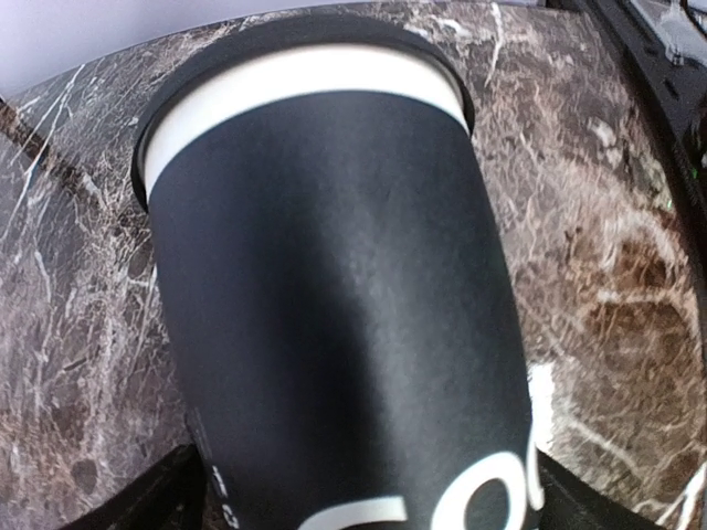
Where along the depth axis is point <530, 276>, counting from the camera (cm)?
12.2 cm
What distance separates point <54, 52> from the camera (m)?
0.317 m
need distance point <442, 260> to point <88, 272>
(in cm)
16.7 cm
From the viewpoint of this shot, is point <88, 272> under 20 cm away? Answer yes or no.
Yes
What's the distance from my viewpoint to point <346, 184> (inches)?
2.4 in
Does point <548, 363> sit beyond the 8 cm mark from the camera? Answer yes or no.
Yes
